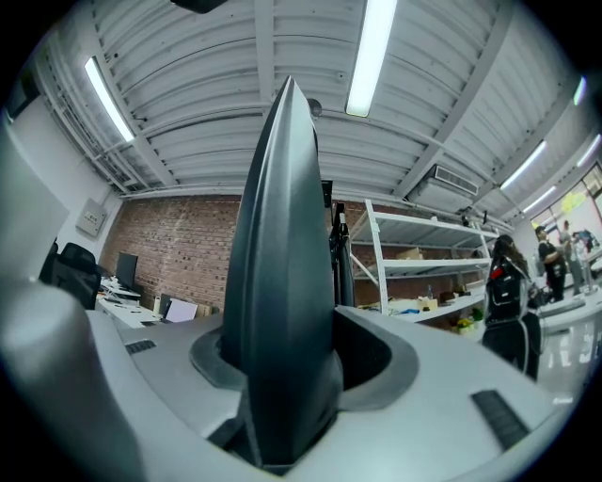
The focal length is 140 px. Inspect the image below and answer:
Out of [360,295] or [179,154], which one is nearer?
[360,295]

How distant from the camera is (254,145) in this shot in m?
1.628

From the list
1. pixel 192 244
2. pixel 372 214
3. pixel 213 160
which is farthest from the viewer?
pixel 213 160

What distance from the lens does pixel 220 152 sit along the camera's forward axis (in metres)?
1.688

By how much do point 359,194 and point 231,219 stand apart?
72.35 inches

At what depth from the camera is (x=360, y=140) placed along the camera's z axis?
4.868 ft

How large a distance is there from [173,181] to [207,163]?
1.011m

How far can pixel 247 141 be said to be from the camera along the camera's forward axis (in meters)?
1.570

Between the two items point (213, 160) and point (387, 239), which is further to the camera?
point (213, 160)

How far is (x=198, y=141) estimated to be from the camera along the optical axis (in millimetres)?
1473

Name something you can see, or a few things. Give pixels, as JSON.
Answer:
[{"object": "person", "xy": [508, 292]}]

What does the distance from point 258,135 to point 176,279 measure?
2060 millimetres

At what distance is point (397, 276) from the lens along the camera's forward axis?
1.499 m

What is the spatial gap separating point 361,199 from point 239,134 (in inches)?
74.85

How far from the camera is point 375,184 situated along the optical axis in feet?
6.880

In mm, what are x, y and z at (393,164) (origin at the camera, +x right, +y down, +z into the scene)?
(1338, -1058, 1707)

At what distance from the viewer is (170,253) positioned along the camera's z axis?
1.517 m

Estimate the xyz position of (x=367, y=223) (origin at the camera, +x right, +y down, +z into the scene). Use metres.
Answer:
(0.623, -0.129, 1.260)
